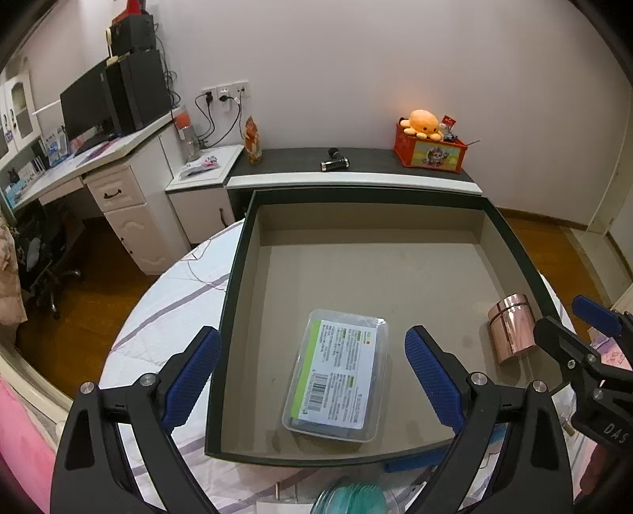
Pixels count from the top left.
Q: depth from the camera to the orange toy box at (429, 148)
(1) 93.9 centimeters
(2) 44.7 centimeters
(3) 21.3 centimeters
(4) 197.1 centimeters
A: 1
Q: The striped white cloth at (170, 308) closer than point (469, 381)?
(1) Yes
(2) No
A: 2
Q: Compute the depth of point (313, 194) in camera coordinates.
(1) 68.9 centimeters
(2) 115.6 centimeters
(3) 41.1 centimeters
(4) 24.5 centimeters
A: 4
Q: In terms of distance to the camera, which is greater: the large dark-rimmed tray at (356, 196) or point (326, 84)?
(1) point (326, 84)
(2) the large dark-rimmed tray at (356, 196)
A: 1
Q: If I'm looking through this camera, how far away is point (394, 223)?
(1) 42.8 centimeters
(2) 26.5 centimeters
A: 2
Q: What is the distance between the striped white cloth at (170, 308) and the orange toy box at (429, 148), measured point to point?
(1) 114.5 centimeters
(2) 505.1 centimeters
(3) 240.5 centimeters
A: 1
